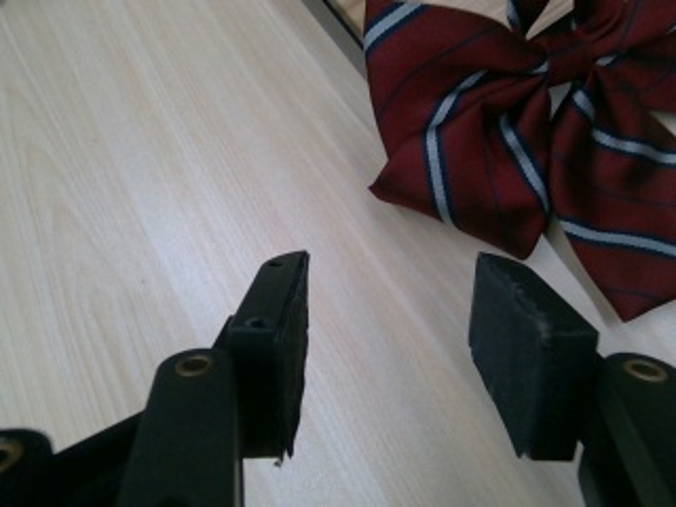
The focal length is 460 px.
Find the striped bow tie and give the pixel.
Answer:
[552,136]

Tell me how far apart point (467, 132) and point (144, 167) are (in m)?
0.15

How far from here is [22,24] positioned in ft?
0.87

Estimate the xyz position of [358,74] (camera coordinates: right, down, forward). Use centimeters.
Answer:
(0.9, -8.2, 21.0)

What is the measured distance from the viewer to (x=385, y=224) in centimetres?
19.2

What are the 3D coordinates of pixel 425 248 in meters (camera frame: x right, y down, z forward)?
(0.036, -0.002, 0.186)

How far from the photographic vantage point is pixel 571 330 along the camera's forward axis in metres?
0.07

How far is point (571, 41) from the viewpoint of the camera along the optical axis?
150mm

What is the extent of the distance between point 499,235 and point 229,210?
117mm

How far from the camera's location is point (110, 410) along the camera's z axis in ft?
0.66

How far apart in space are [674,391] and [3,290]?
268 millimetres

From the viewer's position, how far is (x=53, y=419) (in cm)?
20.5

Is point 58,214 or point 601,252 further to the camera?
point 58,214

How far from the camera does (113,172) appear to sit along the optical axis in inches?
8.97

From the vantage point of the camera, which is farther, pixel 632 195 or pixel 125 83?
pixel 125 83

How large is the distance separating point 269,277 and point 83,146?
0.641 ft

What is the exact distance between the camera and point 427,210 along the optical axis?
169 mm
